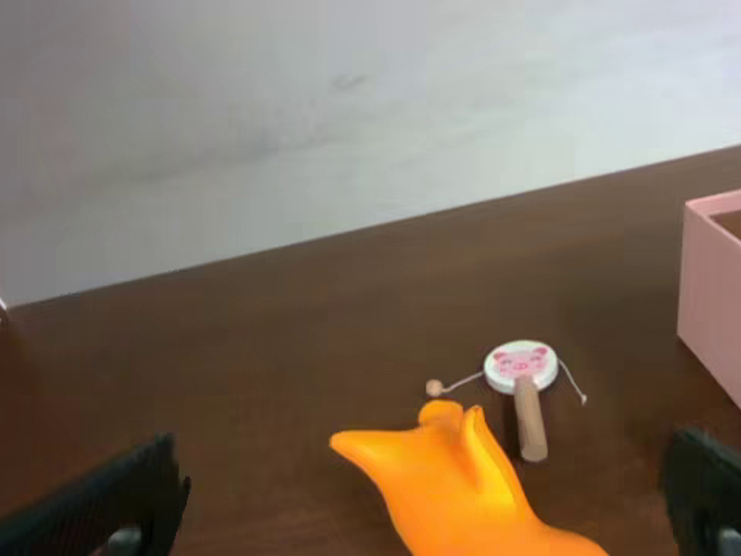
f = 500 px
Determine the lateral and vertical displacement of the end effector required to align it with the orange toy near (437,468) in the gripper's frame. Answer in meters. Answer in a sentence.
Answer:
To center the orange toy near (437,468) on the tool axis, the gripper moves 0.005 meters right and 0.103 meters down.
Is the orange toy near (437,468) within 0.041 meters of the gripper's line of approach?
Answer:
no
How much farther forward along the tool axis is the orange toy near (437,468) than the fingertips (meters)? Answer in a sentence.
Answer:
The fingertips would come level with the orange toy near (437,468) after a forward move of 0.093 meters.
